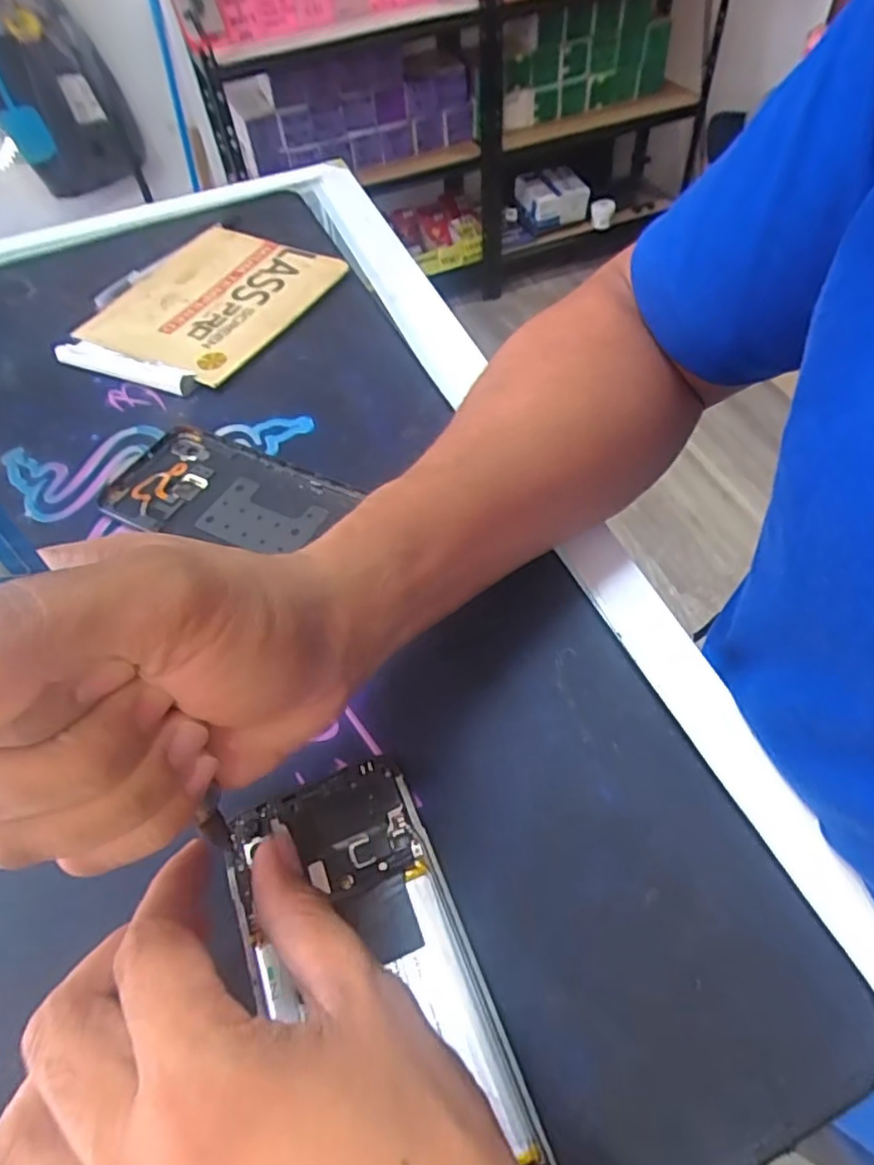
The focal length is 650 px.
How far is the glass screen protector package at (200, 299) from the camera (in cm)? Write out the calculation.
Opposite edges: (55, 352), (346, 263)
Real span ≈ 22.3 cm
Span in pixels = √((346 - 55)² + (352 - 263)²) = 304 px
Depth = focal length × real span / span in pixels = 650 × 22.3 / 304 = 47.7 cm
